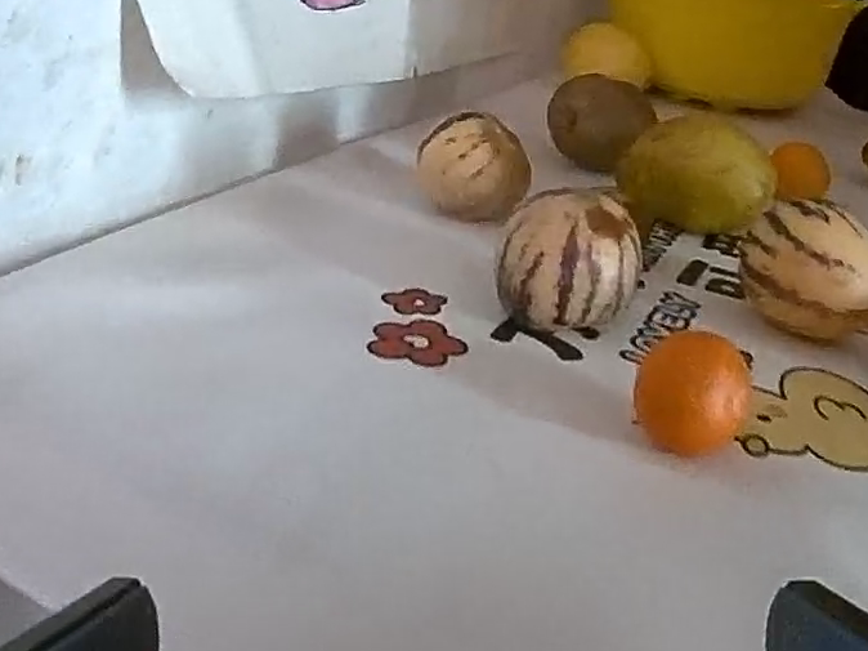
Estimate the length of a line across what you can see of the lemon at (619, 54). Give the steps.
Physical size: about 6.1 cm
Edges: (563, 45), (650, 60)
Size in pixels = sqrt((650 - 563)^2 + (60 - 45)^2) = 88 px
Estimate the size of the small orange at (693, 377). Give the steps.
Physical size: about 3.4 cm
Edges: (693, 330), (693, 455)
Size in pixels = 455 - 330 = 125 px
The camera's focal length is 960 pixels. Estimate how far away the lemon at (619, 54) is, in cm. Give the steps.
Depth = focal length * physical size / size in pixels = 960 * 6.1 / 88 = 66.5 cm
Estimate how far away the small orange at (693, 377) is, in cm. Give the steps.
Depth = focal length * physical size / size in pixels = 960 * 3.4 / 125 = 26.1 cm
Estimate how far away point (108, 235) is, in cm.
34.3
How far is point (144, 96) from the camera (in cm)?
35.1
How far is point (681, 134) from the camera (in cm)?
40.6
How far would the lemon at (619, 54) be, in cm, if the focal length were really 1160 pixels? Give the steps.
Depth = focal length * physical size / size in pixels = 1160 * 6.1 / 88 = 80.4 cm
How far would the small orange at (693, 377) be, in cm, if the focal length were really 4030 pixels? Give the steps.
Depth = focal length * physical size / size in pixels = 4030 * 3.4 / 125 = 109.6 cm
